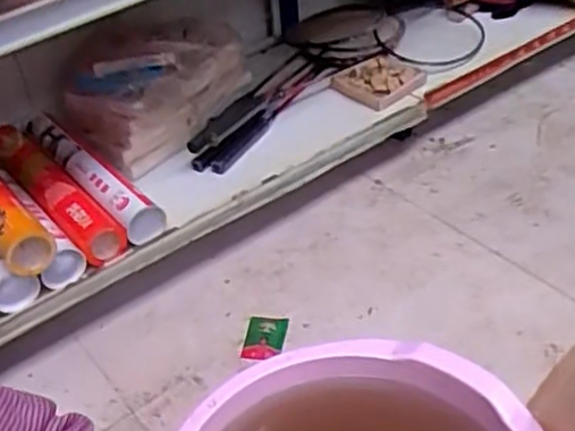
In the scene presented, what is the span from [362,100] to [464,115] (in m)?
0.32

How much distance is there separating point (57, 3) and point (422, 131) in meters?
0.81

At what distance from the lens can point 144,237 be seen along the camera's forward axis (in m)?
0.97

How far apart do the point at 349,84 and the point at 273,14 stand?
187 millimetres

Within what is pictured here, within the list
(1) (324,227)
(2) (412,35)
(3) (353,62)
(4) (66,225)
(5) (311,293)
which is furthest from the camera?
(2) (412,35)

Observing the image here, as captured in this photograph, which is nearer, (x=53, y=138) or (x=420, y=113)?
(x=53, y=138)

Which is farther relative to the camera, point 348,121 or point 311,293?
point 348,121

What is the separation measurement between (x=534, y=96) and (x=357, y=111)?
461mm

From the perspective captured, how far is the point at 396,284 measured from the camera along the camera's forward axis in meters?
1.07

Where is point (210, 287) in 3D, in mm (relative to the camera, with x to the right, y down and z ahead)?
(-117, 109, 1068)

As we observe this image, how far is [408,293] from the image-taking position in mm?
1055

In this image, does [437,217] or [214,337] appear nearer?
[214,337]

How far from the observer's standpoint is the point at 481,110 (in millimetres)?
1457

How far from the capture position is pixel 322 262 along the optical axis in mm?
1106

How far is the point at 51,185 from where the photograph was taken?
102.2 cm

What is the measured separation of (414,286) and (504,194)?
29.8cm

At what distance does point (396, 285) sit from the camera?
1071 millimetres

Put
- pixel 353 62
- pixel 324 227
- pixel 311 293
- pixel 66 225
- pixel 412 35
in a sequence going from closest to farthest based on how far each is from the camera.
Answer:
pixel 66 225 < pixel 311 293 < pixel 324 227 < pixel 353 62 < pixel 412 35

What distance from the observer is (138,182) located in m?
1.08

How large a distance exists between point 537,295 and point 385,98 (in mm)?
428

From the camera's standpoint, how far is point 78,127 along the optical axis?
111.0 centimetres

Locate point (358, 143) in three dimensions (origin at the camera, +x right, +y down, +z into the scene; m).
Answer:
(0.122, -0.123, 1.211)

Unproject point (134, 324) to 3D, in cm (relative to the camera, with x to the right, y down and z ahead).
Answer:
(-22.0, 15.7, 100.8)
